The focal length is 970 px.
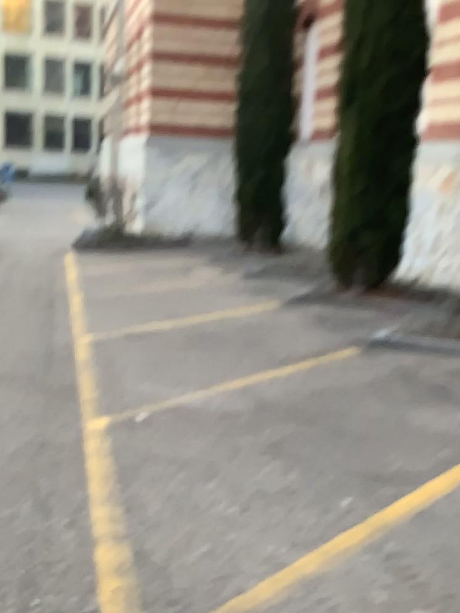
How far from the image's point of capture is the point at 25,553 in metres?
3.92

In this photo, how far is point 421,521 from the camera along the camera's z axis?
431 cm

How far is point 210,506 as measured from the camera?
4.50 metres

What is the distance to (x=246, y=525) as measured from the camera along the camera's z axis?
4279 mm
